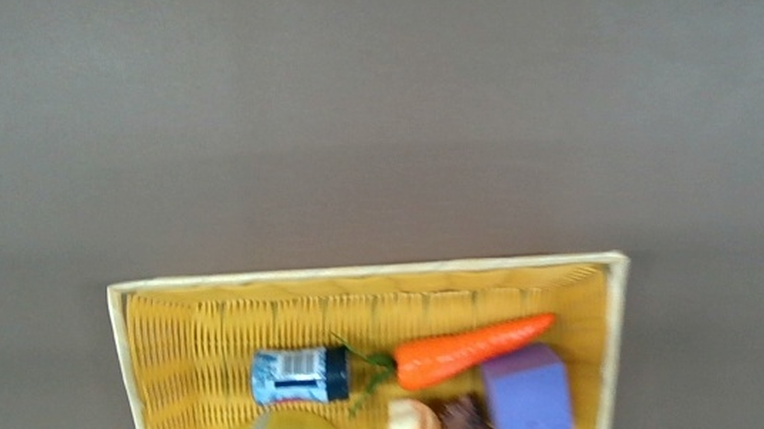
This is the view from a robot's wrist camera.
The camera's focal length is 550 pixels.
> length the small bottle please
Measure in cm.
7.8 centimeters
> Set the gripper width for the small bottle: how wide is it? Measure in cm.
3.9 centimeters
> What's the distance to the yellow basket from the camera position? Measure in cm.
47.7 centimeters
